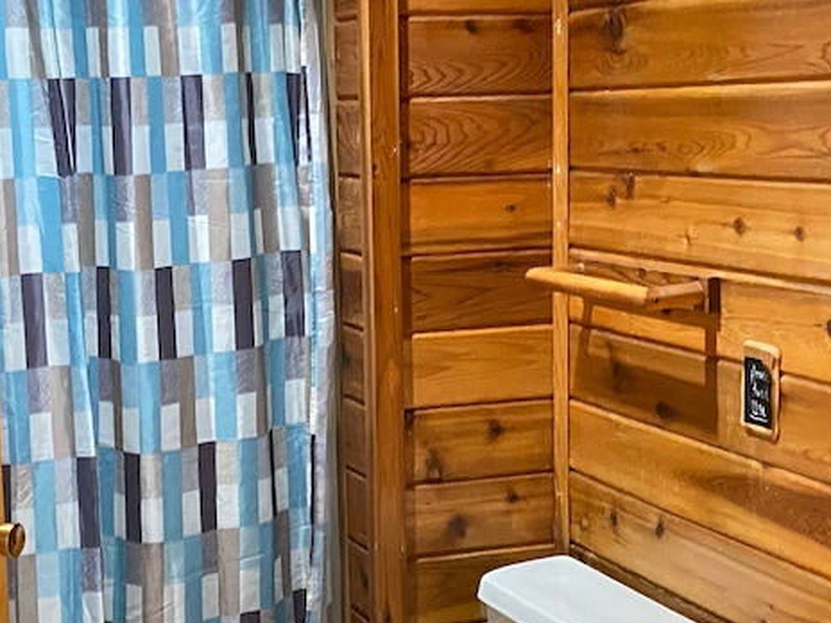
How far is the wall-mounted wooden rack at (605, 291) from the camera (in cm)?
231.2
